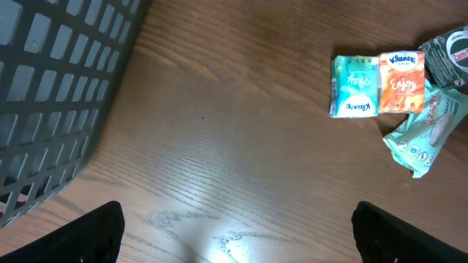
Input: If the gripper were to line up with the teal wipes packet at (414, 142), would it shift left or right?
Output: Right.
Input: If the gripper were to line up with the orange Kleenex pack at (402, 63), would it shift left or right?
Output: Right.
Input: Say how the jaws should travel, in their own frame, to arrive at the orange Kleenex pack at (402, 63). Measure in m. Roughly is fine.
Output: 0.20 m right, 0.02 m up, 0.22 m forward.
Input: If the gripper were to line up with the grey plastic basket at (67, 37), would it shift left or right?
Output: Left.
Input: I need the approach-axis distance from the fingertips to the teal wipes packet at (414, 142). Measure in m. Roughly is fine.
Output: 0.18 m.
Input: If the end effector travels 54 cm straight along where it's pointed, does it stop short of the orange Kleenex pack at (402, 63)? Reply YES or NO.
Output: NO.
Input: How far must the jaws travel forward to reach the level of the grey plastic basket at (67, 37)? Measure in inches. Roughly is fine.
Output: 5 in.
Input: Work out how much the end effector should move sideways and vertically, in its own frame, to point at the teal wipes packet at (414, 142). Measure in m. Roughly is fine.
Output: 0.22 m right, 0.06 m down.
